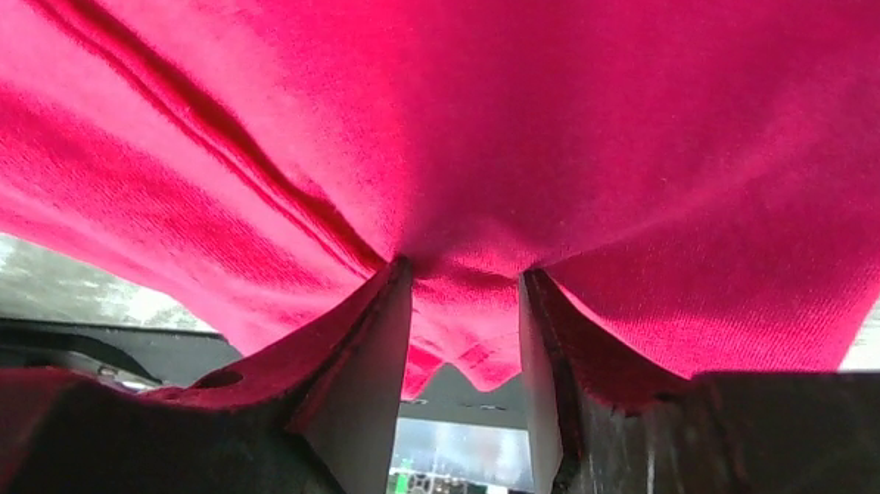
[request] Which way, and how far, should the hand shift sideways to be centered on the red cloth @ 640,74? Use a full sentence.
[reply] Taken left-right from the claw, the red cloth @ 640,74 is located 1.2 in right.
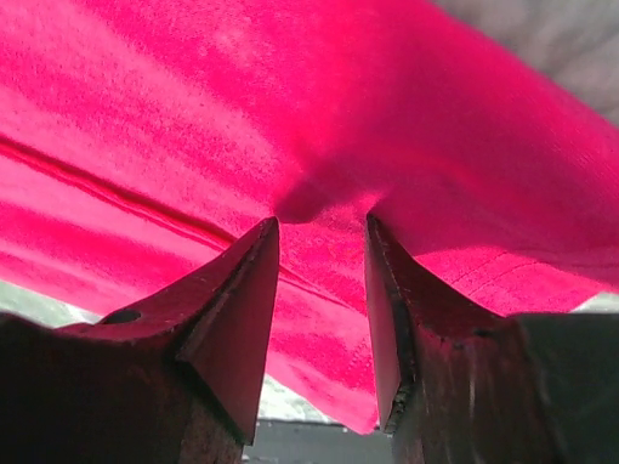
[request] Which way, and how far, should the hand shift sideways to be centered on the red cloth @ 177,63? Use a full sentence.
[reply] Taken left-right from the claw, the red cloth @ 177,63 is located 1.3 in left.
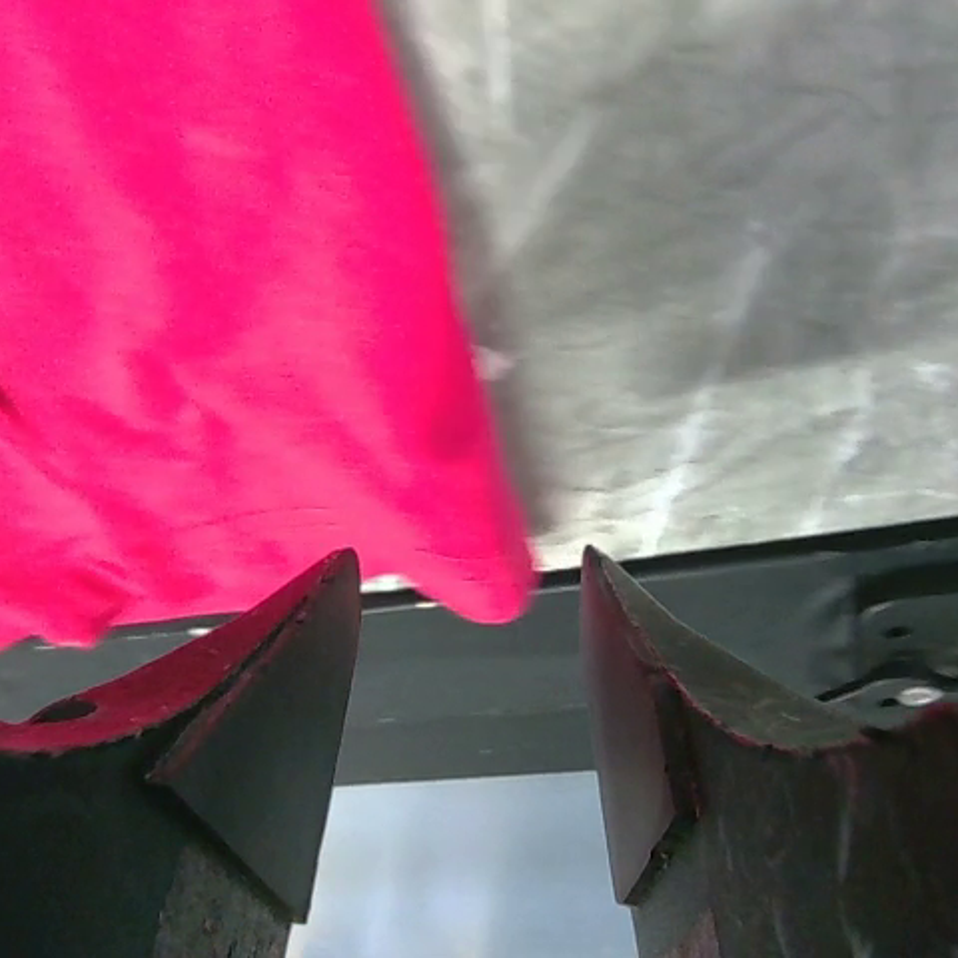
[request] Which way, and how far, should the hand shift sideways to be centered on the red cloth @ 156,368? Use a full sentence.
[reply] Taken left-right from the claw, the red cloth @ 156,368 is located 2.7 in left.
